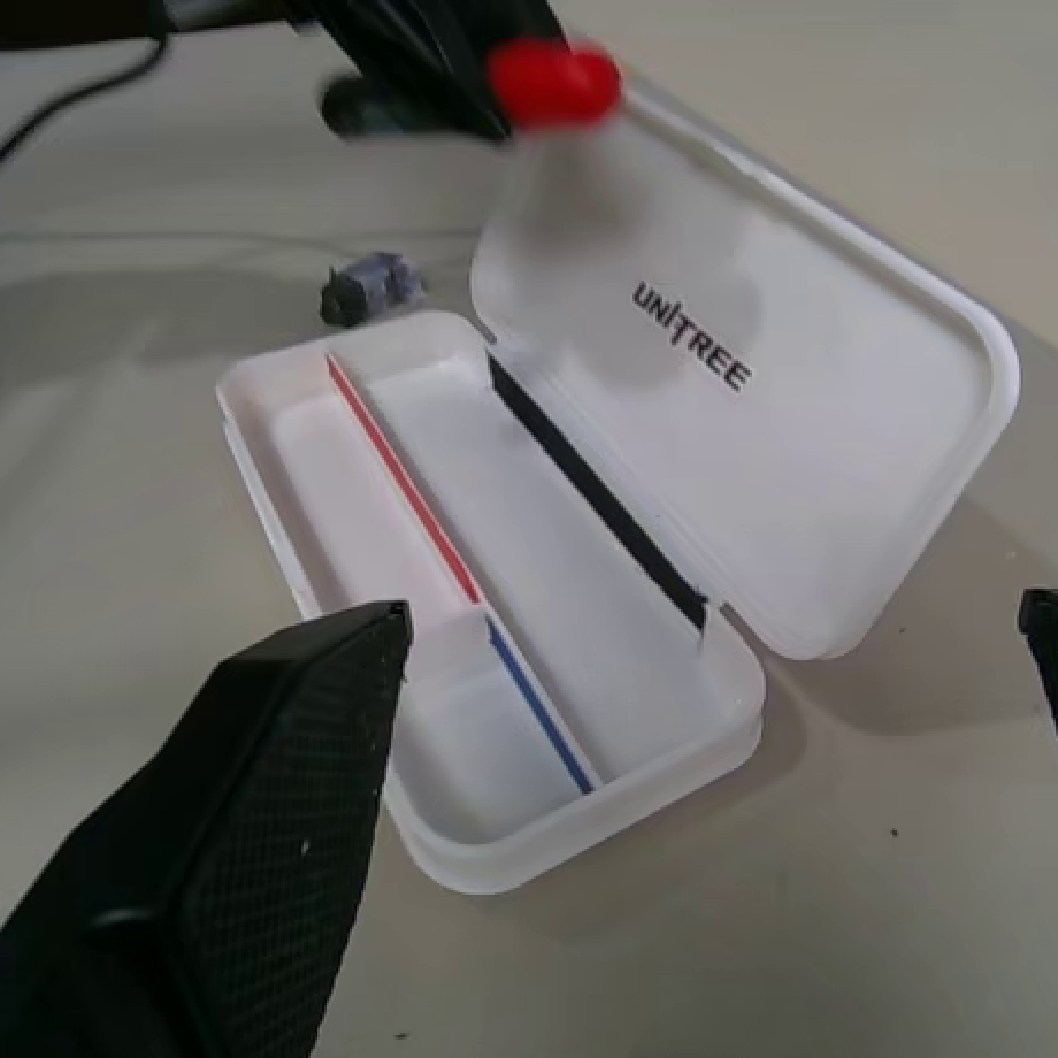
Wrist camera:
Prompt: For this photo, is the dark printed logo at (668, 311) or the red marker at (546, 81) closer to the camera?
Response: The red marker

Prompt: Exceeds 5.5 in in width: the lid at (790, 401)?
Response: No

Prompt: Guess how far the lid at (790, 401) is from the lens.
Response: 8.4 in

